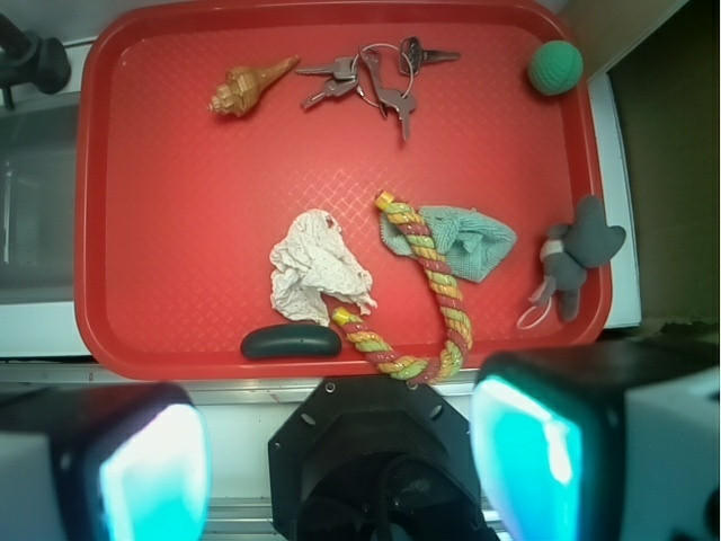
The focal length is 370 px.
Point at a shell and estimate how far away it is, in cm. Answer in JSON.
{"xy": [250, 87], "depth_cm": 27.0}
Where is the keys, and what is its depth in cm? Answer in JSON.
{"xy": [375, 77], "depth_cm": 29.1}
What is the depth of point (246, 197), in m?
0.287
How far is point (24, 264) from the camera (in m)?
0.282
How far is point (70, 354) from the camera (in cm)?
27.9
